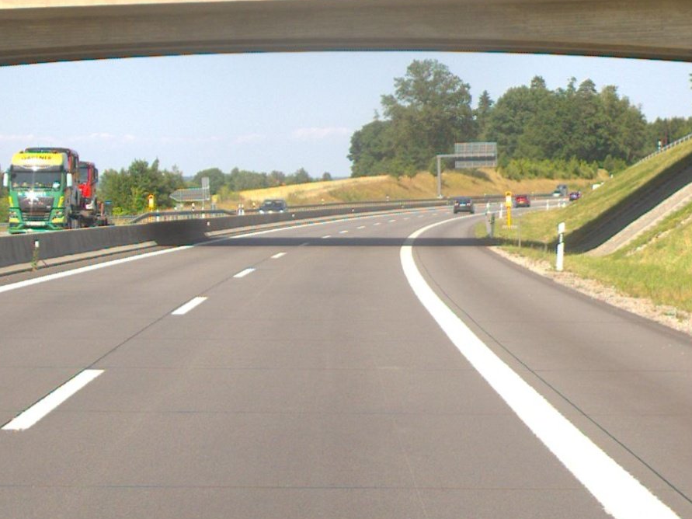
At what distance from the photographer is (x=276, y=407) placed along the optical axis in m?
19.2

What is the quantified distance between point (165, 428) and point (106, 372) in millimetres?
5796

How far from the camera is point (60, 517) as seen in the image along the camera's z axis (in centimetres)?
1262

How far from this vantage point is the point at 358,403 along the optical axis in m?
19.7

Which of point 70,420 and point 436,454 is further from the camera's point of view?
point 70,420

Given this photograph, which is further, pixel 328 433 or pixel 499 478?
pixel 328 433

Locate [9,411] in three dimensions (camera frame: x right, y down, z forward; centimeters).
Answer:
(-235, 105, 1858)

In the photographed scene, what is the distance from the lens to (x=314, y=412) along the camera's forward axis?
18868 millimetres

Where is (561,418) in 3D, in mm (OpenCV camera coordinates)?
(1524, 1113, 18771)

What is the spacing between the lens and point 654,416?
61.0ft

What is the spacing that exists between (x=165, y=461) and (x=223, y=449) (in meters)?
0.55

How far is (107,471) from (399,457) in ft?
6.08

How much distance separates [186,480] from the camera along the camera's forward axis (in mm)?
14292

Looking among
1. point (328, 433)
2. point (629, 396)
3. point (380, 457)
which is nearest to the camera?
point (380, 457)

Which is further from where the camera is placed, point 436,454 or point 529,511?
point 436,454

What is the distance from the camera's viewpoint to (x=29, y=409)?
1870cm

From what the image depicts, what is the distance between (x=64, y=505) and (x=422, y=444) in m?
3.84

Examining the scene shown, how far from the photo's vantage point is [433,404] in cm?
1974

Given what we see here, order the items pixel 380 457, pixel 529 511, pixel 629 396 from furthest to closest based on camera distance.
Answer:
1. pixel 629 396
2. pixel 380 457
3. pixel 529 511

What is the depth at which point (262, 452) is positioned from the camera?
51.7 feet

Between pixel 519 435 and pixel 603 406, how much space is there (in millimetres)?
2489

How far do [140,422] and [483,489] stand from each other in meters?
4.50

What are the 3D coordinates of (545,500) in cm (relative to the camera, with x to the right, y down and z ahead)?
(101, 121, 1352)
